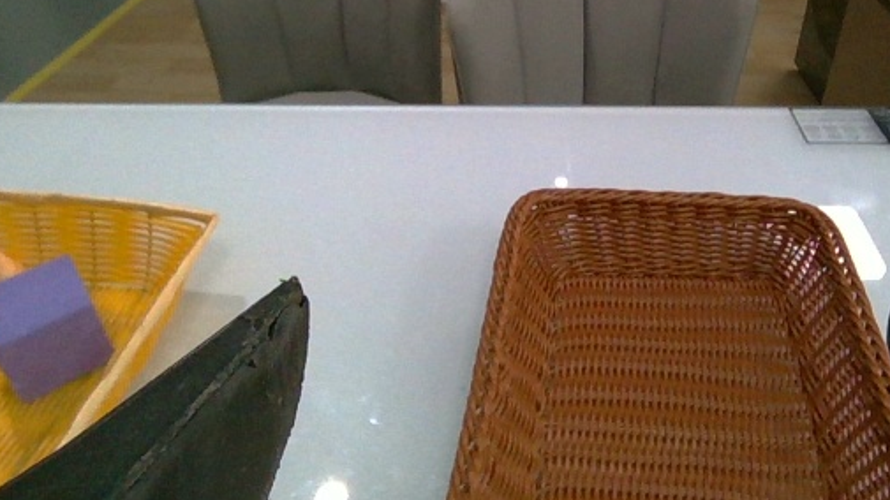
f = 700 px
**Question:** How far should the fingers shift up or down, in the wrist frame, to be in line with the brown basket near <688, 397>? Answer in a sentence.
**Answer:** Relative to where the jaws point in the wrist view, the brown basket near <688, 397> is 12.2 inches down.

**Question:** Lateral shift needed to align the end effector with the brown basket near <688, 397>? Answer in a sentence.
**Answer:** In the left-right direction, the brown basket near <688, 397> is displaced from the claw by 3.5 inches right.

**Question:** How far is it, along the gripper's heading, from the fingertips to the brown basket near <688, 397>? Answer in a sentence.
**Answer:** Only counting the approach direction, the brown basket near <688, 397> is forward of the fingertip plane by 9.8 inches.

